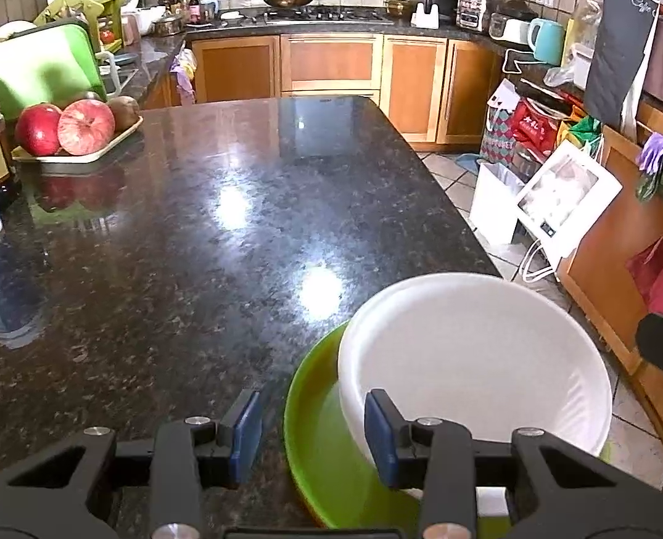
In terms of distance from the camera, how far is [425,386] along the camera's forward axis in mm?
227

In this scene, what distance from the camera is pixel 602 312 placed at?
5.441 feet

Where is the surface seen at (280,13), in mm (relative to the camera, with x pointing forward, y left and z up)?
(2647, 311, 1663)

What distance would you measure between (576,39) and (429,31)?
1.057m

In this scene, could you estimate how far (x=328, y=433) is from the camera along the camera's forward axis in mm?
250

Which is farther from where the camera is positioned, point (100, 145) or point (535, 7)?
point (535, 7)

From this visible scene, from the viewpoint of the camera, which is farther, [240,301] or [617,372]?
[617,372]

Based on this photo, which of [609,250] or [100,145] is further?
[609,250]

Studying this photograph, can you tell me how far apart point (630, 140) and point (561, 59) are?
85.5 centimetres

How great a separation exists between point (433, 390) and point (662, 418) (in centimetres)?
166.4

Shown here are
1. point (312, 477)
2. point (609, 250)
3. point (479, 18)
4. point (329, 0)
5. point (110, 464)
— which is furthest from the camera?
point (329, 0)

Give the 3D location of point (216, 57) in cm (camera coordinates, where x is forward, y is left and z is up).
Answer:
(247.5, 67.1, 126.8)

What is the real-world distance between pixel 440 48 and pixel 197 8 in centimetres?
154.7

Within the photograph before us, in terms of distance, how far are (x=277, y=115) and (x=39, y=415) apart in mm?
567

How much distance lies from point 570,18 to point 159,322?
7.887ft

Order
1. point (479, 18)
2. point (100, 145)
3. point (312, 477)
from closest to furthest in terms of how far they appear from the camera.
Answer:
point (312, 477) → point (100, 145) → point (479, 18)

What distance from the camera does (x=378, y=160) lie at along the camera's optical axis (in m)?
0.572

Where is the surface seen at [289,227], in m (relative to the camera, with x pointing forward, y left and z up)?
(0.446, 0.041, 0.041)

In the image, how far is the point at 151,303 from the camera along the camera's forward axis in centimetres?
35.4

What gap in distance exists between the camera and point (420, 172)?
1.810 feet

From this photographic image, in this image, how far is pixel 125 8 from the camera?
236.9 centimetres

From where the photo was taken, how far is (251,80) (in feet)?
8.543

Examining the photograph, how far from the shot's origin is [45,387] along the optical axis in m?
0.279
